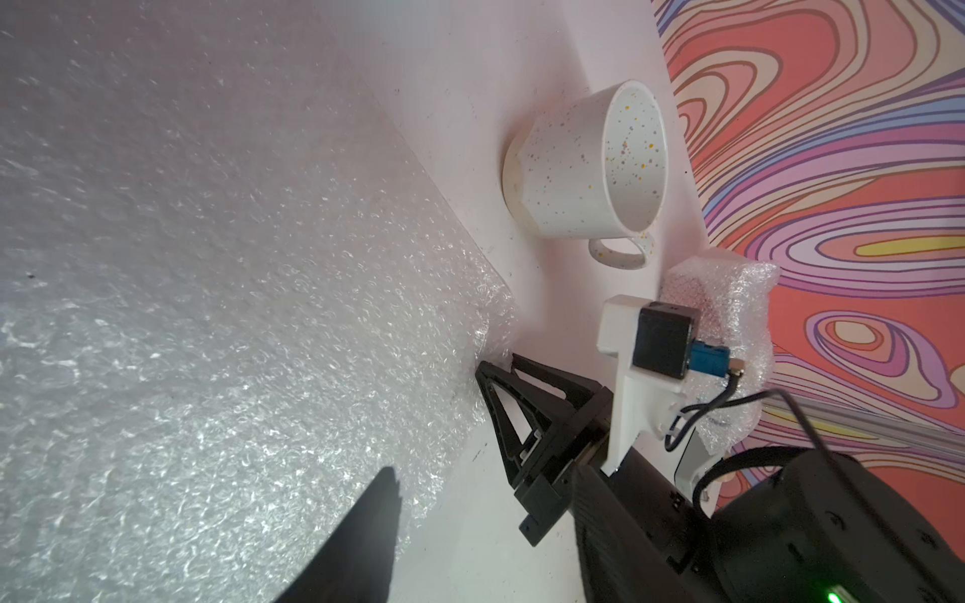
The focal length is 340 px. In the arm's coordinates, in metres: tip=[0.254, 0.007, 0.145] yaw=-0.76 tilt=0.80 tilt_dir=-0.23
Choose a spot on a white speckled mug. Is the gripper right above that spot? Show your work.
White speckled mug: at (585, 167)
Going straight down, the gripper lands at: (330, 374)
Error right in the picture ≈ 0.120 m
Error up in the picture ≈ 0.110 m
Picture right, in the arm's axes = (cos(yaw), sin(yaw)) = (cos(-0.76), sin(-0.76)) = (0.725, -0.689)
Picture up, in the arm's axes = (-sin(yaw), cos(yaw)) = (0.689, 0.725)
Move = error right × picture right + error up × picture up = 0.120 × (0.725, -0.689) + 0.110 × (0.689, 0.725) = (0.163, -0.003) m
New position = tip + move = (0.254, 0.007) + (0.163, -0.003) = (0.417, 0.004) m
Distance to move = √(0.163² + (-0.003)²) = 0.163 m
Lined up (within 0.02 m)? 0.163 ≥ 0.02, so no
